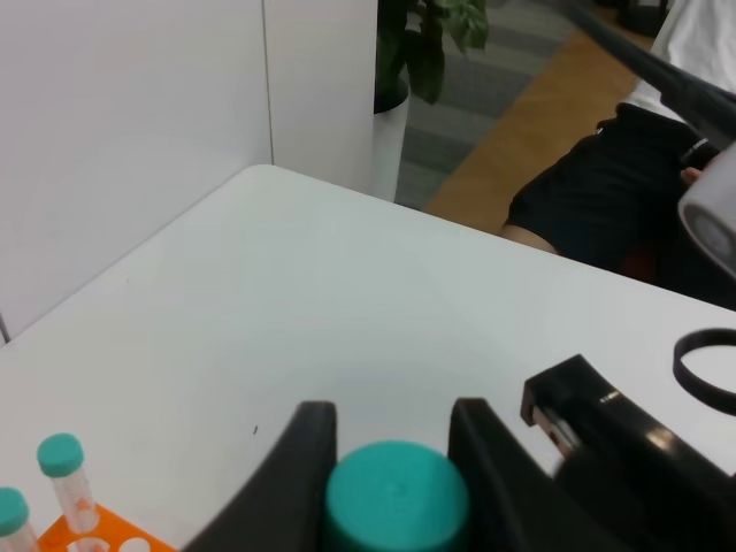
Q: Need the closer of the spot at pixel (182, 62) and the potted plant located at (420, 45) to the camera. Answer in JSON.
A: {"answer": "spot at pixel (182, 62)"}
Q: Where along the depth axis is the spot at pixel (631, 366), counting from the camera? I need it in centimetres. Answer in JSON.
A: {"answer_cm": 53.5}
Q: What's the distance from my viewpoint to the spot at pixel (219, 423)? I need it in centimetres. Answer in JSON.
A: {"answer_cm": 46.4}
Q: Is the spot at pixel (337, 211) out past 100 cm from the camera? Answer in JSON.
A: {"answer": false}
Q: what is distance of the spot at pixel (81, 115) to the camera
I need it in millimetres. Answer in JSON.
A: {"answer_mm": 501}
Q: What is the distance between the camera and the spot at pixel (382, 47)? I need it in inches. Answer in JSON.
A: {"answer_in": 49.2}
